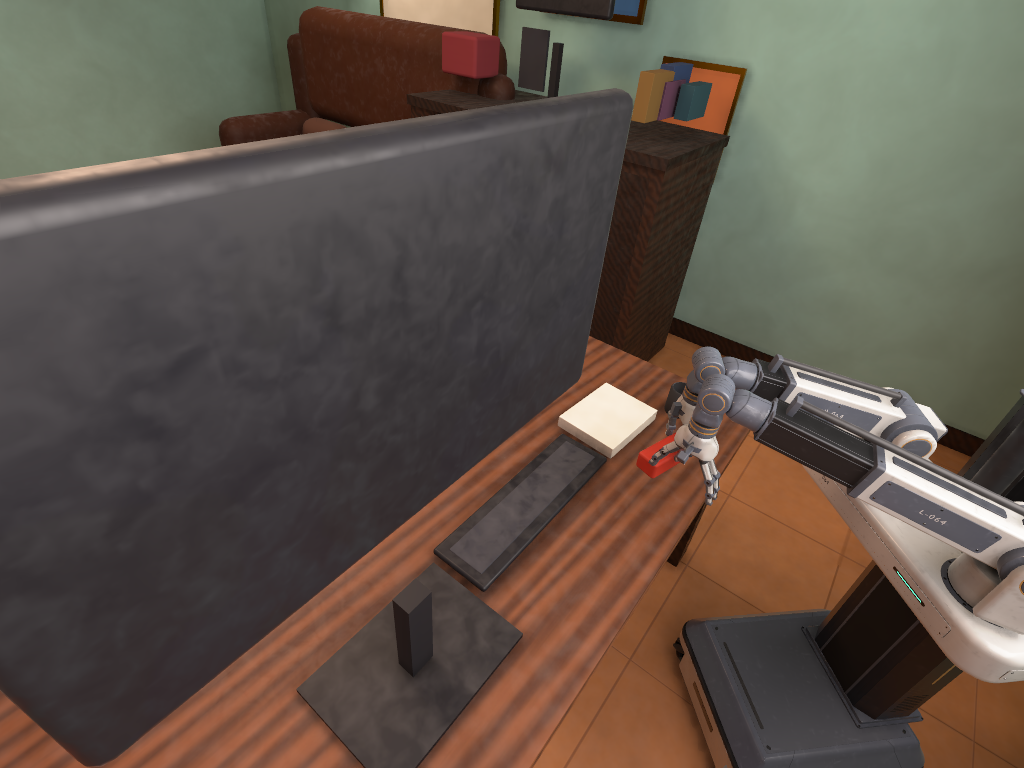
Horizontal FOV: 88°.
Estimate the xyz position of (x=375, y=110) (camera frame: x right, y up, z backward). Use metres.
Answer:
(-0.944, 1.892, -3.698)

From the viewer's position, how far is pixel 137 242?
0.317 m

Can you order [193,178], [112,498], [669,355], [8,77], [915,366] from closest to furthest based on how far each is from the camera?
[193,178], [112,498], [915,366], [669,355], [8,77]

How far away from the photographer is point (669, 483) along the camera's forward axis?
1507 millimetres

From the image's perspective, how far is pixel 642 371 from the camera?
1943mm

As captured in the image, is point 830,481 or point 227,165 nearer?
point 227,165

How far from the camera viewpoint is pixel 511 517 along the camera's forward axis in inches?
52.40

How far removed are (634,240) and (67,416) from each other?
98.02 inches

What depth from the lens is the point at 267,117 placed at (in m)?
3.957

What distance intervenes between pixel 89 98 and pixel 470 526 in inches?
193.01

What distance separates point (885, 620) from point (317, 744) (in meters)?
1.412

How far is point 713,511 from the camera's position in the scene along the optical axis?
2.436 meters

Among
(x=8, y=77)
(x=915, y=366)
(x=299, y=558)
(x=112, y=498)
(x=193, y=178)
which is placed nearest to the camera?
(x=193, y=178)

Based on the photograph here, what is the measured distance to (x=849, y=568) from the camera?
2.245m

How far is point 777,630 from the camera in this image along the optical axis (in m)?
1.716

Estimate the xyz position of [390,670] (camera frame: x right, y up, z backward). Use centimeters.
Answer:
(-23.5, -55.5, -103.5)

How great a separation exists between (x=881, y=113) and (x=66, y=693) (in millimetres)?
3305

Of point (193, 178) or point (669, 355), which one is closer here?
point (193, 178)

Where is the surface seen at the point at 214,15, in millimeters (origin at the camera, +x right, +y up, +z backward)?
(-2507, 3105, -4504)

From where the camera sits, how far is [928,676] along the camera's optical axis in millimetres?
1349

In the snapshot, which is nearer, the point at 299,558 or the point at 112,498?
the point at 112,498

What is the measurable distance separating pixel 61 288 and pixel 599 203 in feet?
2.057

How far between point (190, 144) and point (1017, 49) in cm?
561.8
